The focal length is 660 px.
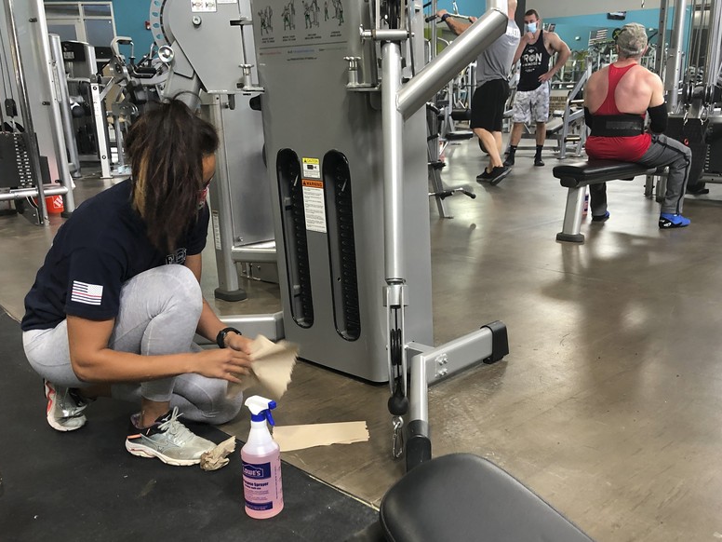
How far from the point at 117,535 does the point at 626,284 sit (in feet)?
8.19

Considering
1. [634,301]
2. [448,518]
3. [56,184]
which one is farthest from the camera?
[56,184]

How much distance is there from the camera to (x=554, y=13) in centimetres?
1374

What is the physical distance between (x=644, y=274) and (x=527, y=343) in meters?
1.16

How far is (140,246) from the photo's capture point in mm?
1565

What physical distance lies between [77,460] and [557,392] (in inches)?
54.6

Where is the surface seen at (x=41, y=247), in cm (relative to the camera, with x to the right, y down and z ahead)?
(-208, -15, 426)

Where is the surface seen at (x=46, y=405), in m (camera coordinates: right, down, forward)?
(-0.97, 0.42, 2.03)

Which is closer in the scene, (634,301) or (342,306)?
(342,306)

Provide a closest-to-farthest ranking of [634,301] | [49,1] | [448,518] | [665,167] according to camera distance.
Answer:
[448,518], [634,301], [665,167], [49,1]

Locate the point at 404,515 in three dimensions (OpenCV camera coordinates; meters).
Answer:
(0.04, 0.25, 0.68)

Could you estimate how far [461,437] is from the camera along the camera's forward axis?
1.78m

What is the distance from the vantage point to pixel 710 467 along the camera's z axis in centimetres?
160

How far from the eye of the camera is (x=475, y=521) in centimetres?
68

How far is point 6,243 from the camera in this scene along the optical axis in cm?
443

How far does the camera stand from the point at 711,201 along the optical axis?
519 cm

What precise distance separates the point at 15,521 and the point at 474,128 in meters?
5.01

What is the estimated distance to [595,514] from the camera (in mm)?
1432

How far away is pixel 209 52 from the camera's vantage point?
2.90 m

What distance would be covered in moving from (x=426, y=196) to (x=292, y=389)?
0.76 meters

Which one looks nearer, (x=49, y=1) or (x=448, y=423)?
(x=448, y=423)

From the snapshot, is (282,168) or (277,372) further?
(282,168)

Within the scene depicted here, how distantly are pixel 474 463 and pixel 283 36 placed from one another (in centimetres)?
164
